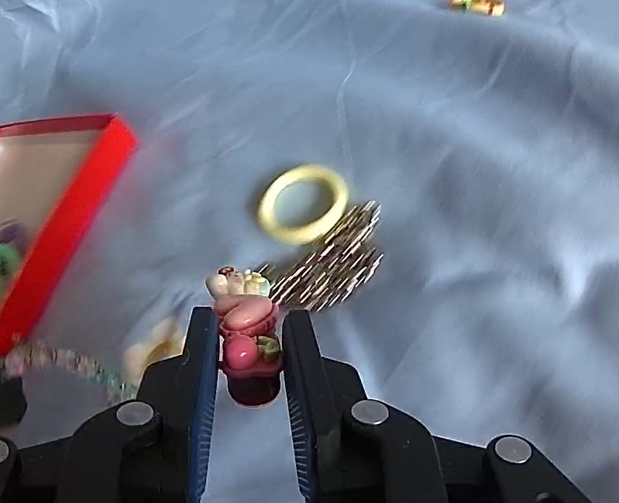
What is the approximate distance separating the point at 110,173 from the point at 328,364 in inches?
9.18

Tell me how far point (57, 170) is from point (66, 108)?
8.6 centimetres

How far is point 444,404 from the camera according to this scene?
0.470ft

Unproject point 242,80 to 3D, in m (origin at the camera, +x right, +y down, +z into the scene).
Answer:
(-0.038, -0.099, 0.263)

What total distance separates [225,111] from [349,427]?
221 mm

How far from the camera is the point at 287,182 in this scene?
0.217m

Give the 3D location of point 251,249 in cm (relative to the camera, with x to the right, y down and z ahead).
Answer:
(-2.6, -0.1, 21.2)

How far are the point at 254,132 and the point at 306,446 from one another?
193mm

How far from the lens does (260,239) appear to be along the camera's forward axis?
212 mm

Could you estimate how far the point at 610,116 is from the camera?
0.154 m

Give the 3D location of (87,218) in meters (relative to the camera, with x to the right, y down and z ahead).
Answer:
(-0.135, -0.018, 0.269)

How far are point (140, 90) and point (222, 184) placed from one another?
13.2 cm

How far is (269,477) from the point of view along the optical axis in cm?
15.1

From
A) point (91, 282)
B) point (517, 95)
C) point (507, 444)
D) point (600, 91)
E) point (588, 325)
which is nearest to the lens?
point (507, 444)

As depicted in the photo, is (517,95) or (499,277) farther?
(517,95)

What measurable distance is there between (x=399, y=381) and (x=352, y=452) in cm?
7.8

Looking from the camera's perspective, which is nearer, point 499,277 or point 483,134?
point 499,277

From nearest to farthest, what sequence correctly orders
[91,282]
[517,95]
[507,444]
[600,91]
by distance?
1. [507,444]
2. [600,91]
3. [517,95]
4. [91,282]

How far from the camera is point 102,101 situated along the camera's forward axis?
33.3 cm

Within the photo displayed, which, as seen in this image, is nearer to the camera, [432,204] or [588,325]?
[588,325]

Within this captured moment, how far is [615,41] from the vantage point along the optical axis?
7.13 inches

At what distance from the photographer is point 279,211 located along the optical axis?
8.39 inches

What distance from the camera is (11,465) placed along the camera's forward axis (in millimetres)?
62
